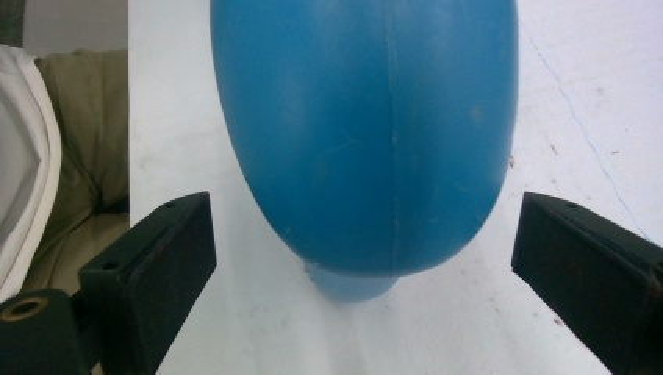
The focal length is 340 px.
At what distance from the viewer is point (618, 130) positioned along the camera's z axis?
22.6cm

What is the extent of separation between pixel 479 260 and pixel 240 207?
14.7cm

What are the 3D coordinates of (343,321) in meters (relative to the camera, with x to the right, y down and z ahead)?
(0.007, 0.074, 0.187)

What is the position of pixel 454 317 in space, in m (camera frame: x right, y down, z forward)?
(0.068, 0.072, 0.187)

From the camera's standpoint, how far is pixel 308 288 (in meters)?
0.195

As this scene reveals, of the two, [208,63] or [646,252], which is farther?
[208,63]

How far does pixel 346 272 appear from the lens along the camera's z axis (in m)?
0.058

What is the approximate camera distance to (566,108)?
0.233m

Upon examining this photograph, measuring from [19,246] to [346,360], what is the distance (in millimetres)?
278

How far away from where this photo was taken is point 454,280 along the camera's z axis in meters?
0.194

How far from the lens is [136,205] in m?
0.215

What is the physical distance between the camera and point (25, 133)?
0.310 metres

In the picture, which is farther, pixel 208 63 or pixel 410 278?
pixel 208 63

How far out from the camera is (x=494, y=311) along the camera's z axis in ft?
0.614

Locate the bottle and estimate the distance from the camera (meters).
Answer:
[368,117], 0.044 meters

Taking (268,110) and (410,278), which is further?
(410,278)

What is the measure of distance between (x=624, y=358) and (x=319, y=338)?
5.68 inches

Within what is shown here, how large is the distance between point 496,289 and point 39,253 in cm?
35.8
